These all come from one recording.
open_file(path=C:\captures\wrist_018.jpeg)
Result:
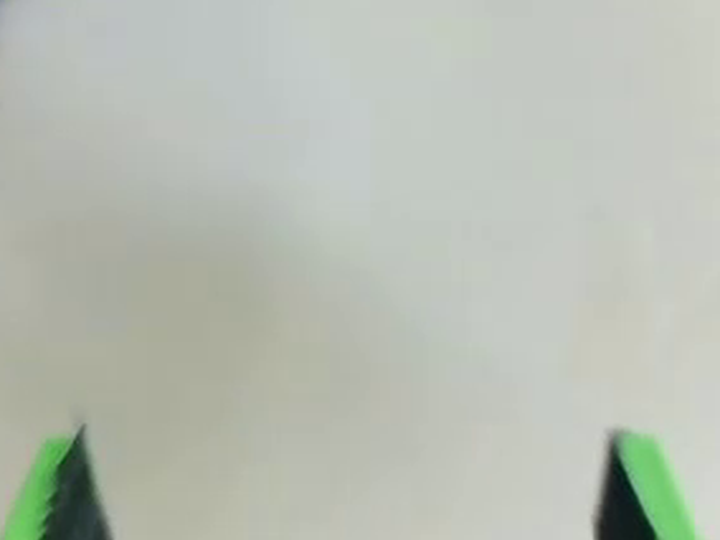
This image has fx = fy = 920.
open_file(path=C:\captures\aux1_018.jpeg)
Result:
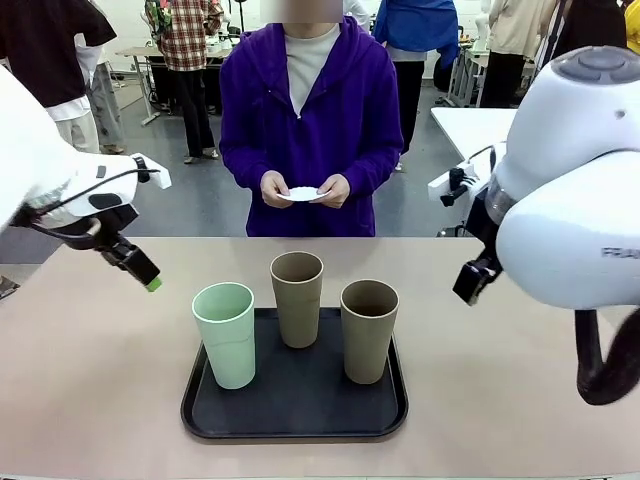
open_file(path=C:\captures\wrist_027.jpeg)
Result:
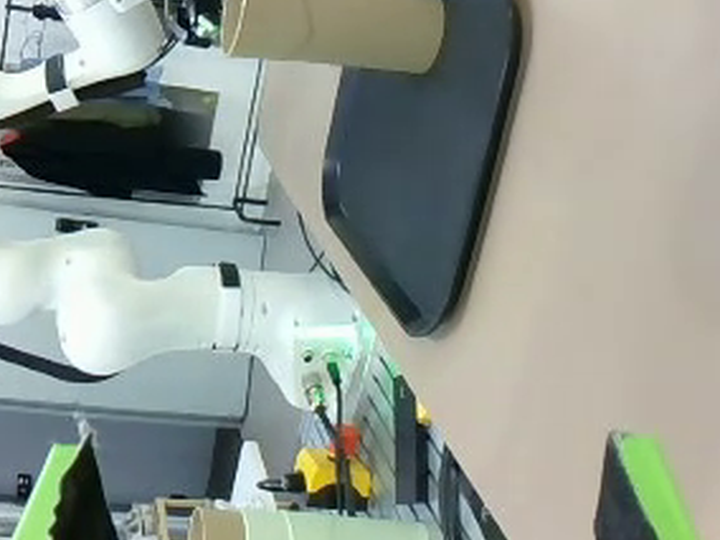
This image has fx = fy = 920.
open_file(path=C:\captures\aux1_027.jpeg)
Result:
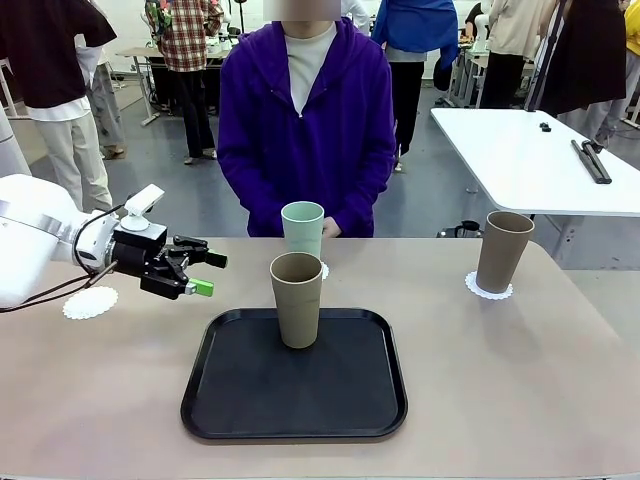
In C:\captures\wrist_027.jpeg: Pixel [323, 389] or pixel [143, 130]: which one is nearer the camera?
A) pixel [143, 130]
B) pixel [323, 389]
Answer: B
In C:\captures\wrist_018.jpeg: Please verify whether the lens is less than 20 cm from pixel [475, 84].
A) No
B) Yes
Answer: A
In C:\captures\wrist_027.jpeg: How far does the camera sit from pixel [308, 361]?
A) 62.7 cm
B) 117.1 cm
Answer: B
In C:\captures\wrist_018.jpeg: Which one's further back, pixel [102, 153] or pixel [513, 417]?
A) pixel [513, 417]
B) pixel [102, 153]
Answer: A
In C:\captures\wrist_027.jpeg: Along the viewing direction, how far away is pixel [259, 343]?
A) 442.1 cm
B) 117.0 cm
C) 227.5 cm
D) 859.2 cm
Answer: B
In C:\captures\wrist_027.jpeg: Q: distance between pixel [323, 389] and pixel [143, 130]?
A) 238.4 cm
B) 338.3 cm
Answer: B
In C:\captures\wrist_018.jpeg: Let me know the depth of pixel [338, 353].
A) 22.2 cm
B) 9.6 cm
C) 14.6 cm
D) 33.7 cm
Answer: D
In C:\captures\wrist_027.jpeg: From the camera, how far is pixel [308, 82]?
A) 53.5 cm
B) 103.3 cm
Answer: B
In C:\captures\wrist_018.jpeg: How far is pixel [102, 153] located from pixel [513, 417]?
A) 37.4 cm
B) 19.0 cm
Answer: B
